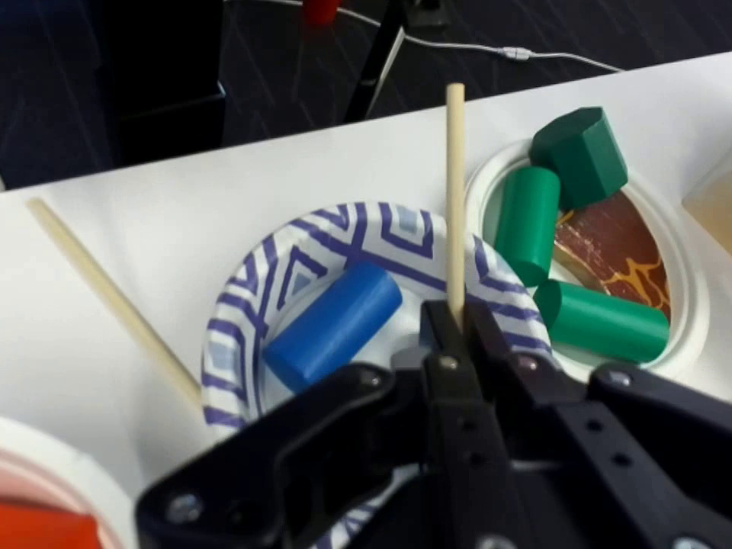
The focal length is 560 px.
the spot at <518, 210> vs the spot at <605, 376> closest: the spot at <605, 376>
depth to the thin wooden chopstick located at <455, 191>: 17.3 cm
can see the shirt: no
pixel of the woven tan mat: not in the image
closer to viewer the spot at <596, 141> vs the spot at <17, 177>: the spot at <596, 141>
